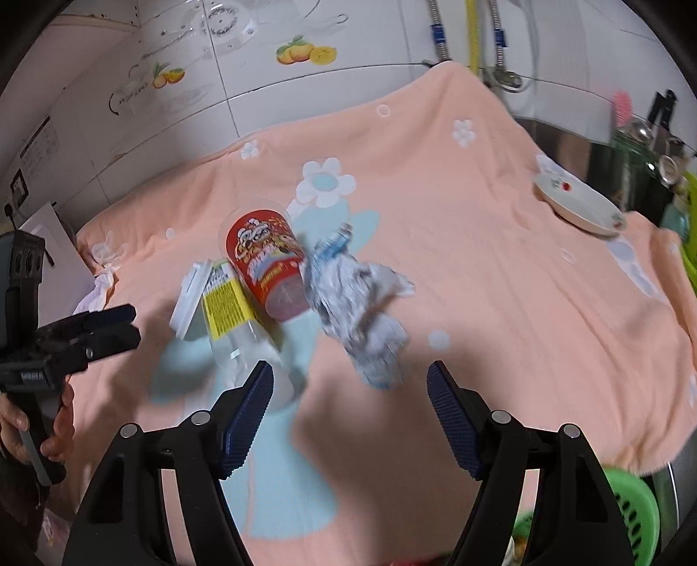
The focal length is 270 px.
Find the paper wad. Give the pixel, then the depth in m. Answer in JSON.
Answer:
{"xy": [361, 313], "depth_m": 0.175}

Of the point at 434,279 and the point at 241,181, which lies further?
the point at 241,181

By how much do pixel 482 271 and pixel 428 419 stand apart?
164 millimetres

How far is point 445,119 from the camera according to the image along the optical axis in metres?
0.339

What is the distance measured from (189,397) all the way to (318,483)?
145 millimetres

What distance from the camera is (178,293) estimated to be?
12.79 inches

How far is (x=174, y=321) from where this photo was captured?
9.10 inches

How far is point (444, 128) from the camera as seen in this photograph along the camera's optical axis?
346mm

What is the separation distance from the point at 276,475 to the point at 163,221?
483 mm

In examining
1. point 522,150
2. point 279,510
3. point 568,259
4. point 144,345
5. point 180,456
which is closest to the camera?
point 180,456

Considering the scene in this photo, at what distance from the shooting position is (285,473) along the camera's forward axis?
6.04 inches

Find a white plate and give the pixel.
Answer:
(580,204)

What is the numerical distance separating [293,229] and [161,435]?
0.354 meters

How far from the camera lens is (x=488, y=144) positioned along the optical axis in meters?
0.330

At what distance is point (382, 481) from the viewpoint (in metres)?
0.141

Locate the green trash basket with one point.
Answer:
[631,510]

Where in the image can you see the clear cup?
(231, 322)

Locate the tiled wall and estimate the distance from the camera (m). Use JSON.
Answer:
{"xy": [305, 87], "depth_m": 0.345}

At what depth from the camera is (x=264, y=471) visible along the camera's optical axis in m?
0.155

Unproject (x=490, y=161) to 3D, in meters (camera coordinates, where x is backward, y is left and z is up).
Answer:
(-0.333, -0.222, 0.210)

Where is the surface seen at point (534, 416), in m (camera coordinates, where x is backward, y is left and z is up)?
(-0.143, -0.134, -0.086)
